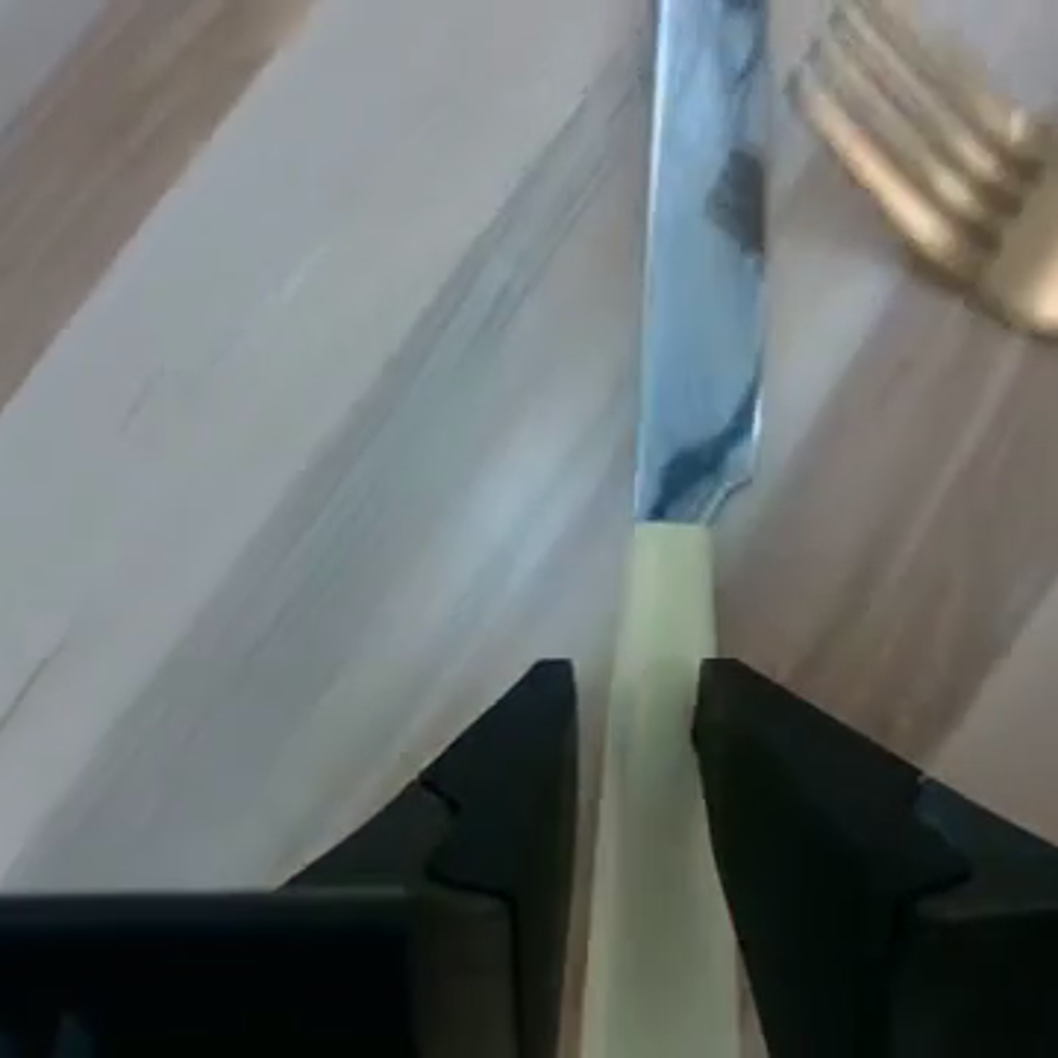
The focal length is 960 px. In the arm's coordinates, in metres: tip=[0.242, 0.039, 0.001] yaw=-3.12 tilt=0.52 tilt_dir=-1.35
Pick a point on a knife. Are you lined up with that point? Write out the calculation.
Knife: at (695, 324)
Where the gripper would land: (640, 703)
Offset right in the image ≈ 0.008 m
Offset up in the image ≈ 0.049 m
Image right, in the arm's axes = (cos(yaw), sin(yaw)) = (cos(-3.12), sin(-3.12)) = (-1.000, -0.022)
Image up, in the arm's axes = (-sin(yaw), cos(yaw)) = (0.022, -1.000)
Move = offset right * image right + offset up * image up = 0.008 * (-1.000, -0.022) + 0.049 * (0.022, -1.000) = (-0.007, -0.049) m
New position = tip + move = (0.242, 0.039) + (-0.007, -0.049) = (0.235, -0.010) m
Distance to move = sqrt((-0.007)^2 + (-0.049)^2) = 0.049 m
Lined up (within 0.02 m)? 0.049 >= 0.02, so no
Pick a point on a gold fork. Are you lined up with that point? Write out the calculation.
Gold fork: at (1044, 218)
Where the gripper would land: (640, 703)
Offset right in the image ≈ 0.054 m
Offset up in the image ≈ 0.062 m
Image right, in the arm's axes = (cos(yaw), sin(yaw)) = (cos(-3.12), sin(-3.12)) = (-1.000, -0.022)
Image up, in the arm's axes = (-sin(yaw), cos(yaw)) = (0.022, -1.000)
Move = offset right * image right + offset up * image up = 0.054 * (-1.000, -0.022) + 0.062 * (0.022, -1.000) = (-0.053, -0.063) m
New position = tip + move = (0.242, 0.039) + (-0.053, -0.063) = (0.189, -0.024) m
Distance to move = sqrt((-0.053)^2 + (-0.063)^2) = 0.082 m
Lined up (within 0.02 m)? 0.082 >= 0.02, so no
